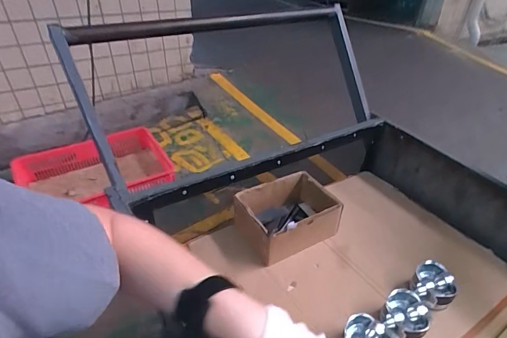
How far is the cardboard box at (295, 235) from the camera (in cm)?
79.5
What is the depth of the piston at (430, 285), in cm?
69.0
